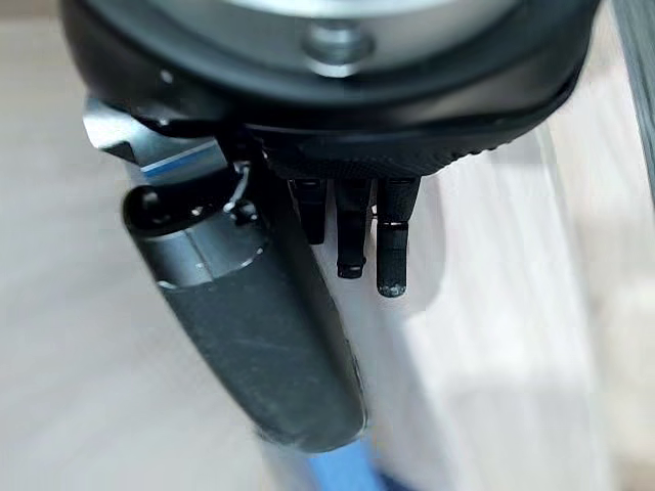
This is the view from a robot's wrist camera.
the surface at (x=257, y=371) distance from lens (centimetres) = 6
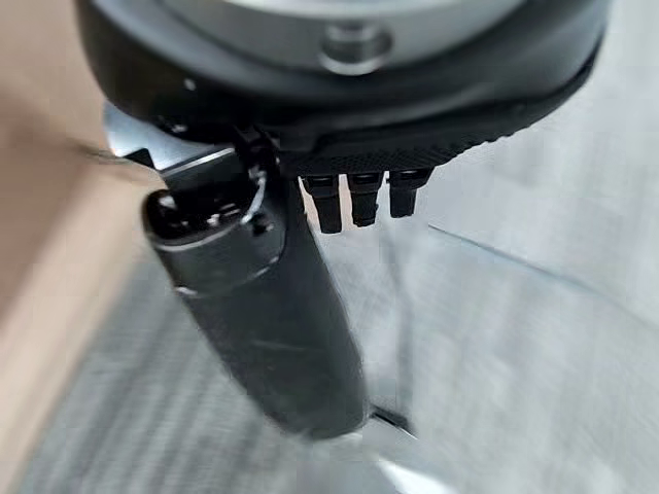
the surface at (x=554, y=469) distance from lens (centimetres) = 51
